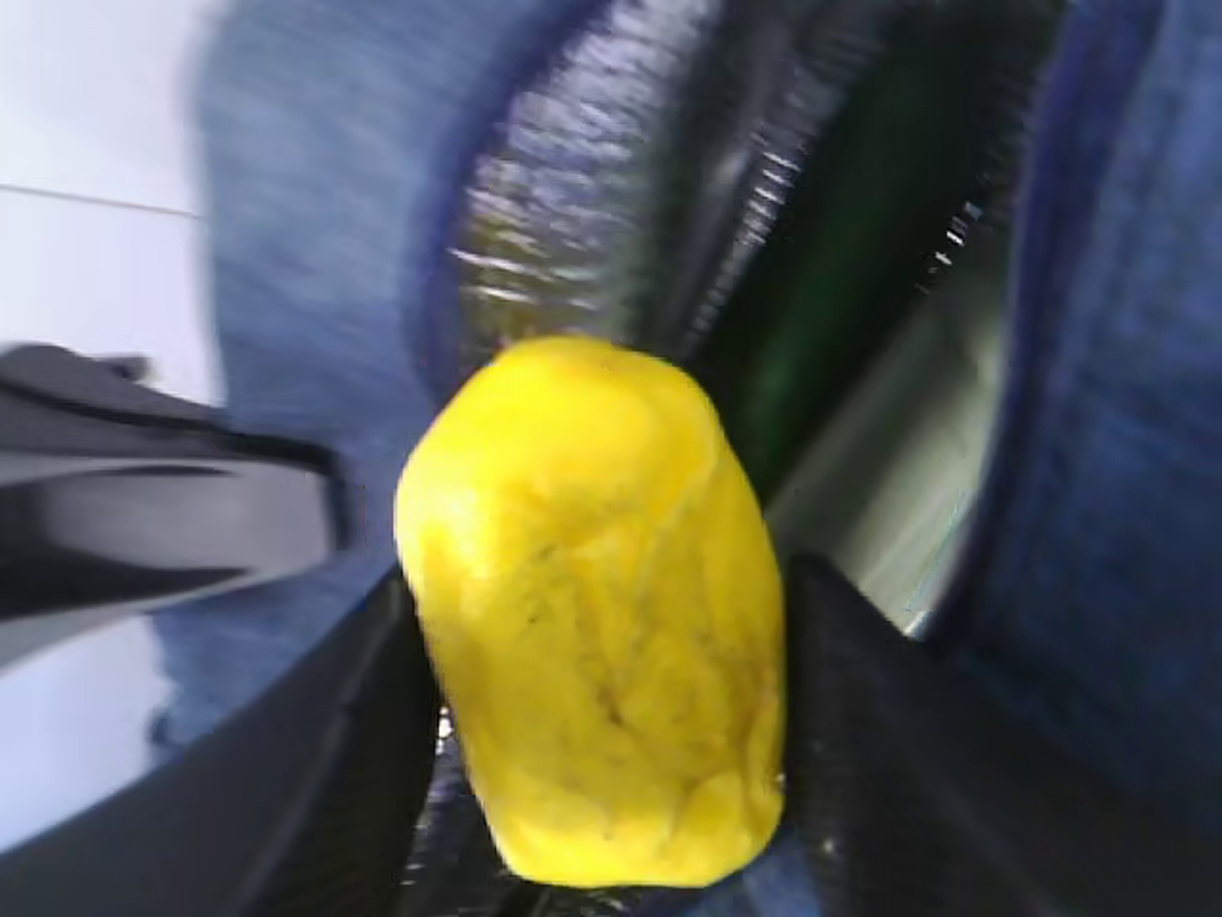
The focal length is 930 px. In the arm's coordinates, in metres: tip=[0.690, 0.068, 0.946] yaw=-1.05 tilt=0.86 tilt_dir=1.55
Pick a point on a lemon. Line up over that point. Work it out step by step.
Lemon: at (596, 612)
Where the gripper would land: (605, 621)
Error right in the image ≈ 0.014 m
Error up in the image ≈ 0.007 m
Image right, in the arm's axes = (cos(yaw), sin(yaw)) = (cos(-1.05), sin(-1.05)) = (0.498, -0.867)
Image up, in the arm's axes = (-sin(yaw), cos(yaw)) = (0.867, 0.498)
Move = error right * image right + error up * image up = 0.014 * (0.498, -0.867) + 0.007 * (0.867, 0.498) = (0.013, -0.009) m
New position = tip + move = (0.690, 0.068) + (0.013, -0.009) = (0.703, 0.059) m
Distance to move = sqrt(0.013^2 + (-0.009)^2) = 0.016 m
Lined up before moving (within 0.02 m)? 0.016 < 0.02, so yes
